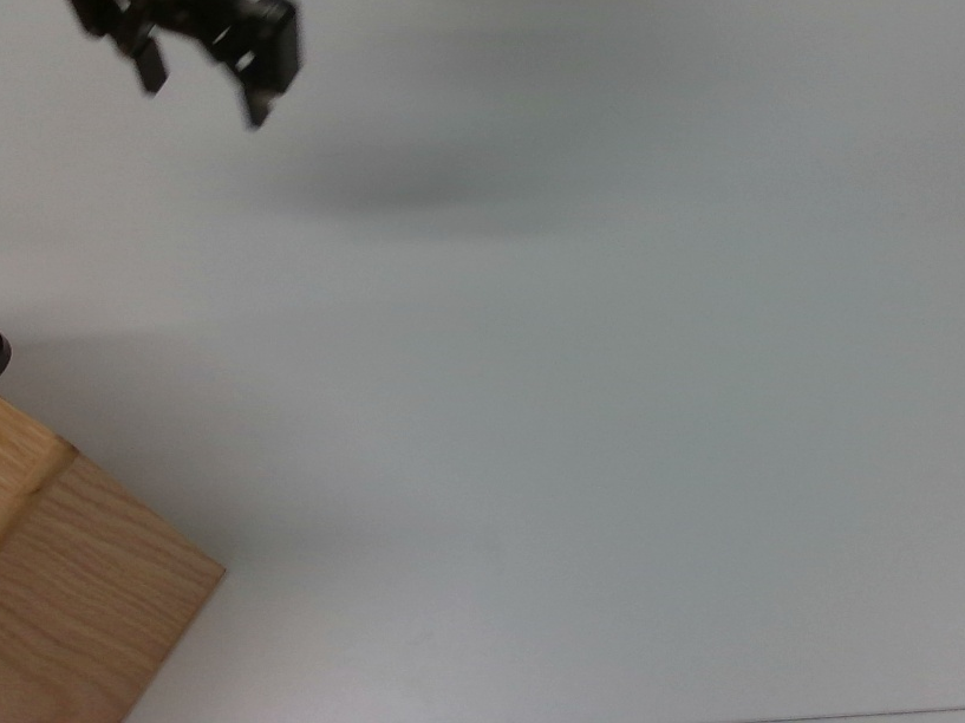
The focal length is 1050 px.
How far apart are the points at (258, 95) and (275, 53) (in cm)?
5.5
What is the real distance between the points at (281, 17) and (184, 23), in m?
0.056
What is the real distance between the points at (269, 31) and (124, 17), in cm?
9.6
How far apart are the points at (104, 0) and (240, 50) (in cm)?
10.0
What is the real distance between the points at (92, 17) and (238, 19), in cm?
8.8
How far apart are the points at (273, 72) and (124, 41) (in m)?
0.102
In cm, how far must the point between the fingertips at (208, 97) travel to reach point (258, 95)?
5.2
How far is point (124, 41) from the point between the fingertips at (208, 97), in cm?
6.2
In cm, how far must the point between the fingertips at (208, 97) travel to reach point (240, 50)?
7.4
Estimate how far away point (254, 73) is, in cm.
63.1
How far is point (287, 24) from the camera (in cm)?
60.0
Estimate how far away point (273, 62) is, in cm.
61.0
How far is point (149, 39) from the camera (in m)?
0.657
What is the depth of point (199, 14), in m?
0.595
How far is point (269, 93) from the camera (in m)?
0.657
